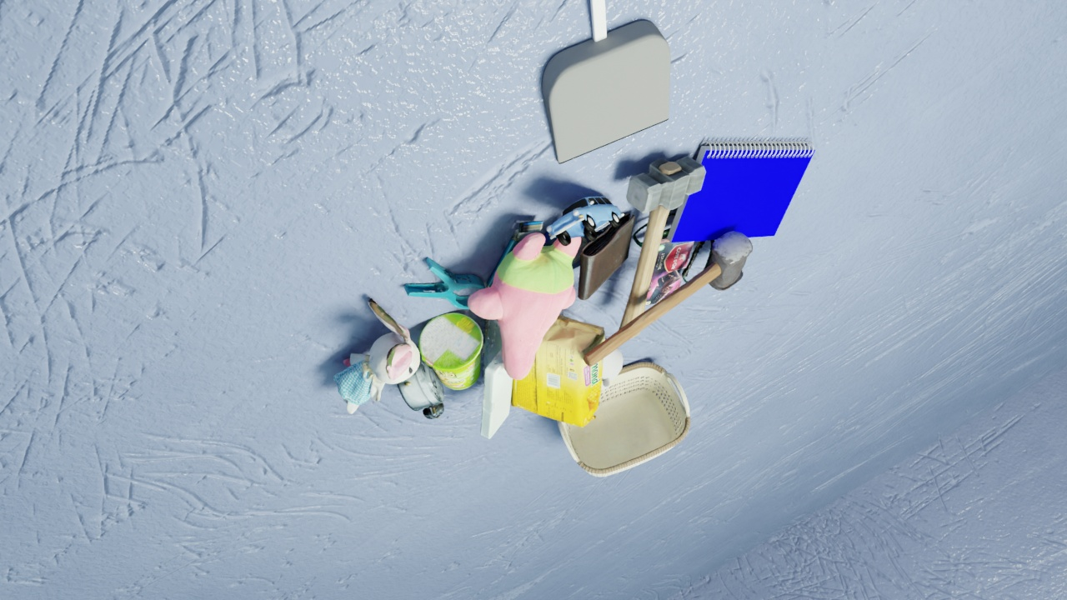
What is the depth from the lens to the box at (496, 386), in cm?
125.2
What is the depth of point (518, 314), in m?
1.068
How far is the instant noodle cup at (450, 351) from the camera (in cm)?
120.9
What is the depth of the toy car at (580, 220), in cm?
106.3
